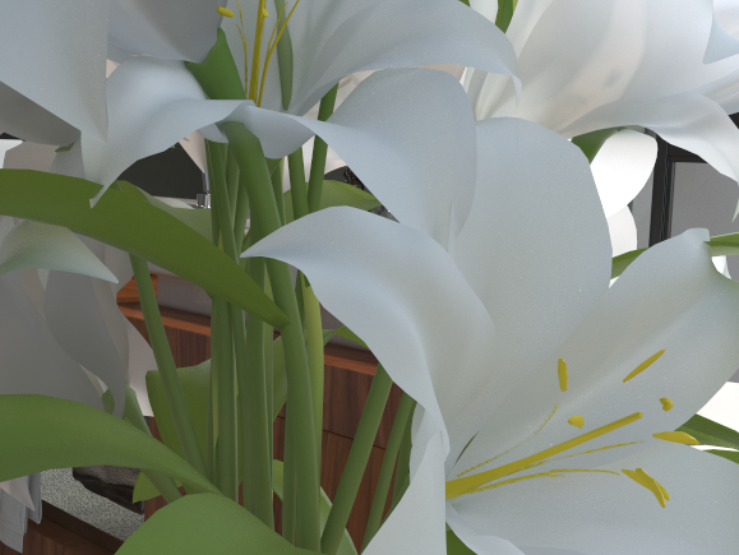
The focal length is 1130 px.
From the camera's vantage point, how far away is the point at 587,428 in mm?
367

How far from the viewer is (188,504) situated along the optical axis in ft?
1.00

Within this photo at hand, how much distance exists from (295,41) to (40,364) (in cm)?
15

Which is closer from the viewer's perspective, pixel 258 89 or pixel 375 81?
pixel 375 81

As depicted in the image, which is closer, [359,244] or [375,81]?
[359,244]

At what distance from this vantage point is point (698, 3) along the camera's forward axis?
1.21 ft

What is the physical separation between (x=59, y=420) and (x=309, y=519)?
107mm

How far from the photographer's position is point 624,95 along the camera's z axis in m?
0.41

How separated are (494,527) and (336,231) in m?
0.13

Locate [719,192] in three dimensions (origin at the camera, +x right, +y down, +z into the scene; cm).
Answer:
(174, -43, 583)

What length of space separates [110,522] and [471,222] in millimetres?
1625

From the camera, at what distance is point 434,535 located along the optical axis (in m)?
0.28

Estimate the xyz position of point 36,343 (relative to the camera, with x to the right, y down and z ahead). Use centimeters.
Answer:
(-12, 2, 40)

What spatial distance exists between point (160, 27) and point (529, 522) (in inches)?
7.6

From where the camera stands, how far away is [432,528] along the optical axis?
278 millimetres

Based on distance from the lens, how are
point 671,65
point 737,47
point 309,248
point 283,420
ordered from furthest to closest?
point 283,420 → point 671,65 → point 737,47 → point 309,248

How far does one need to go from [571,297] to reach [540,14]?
0.11m

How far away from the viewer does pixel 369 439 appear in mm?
430

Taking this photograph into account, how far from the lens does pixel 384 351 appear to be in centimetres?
29

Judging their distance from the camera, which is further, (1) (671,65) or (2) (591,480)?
(1) (671,65)

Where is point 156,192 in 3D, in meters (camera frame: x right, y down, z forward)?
(-0.47, -0.19, 2.45)

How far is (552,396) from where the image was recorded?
14.6 inches

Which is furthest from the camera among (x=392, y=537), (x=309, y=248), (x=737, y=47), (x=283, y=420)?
(x=283, y=420)
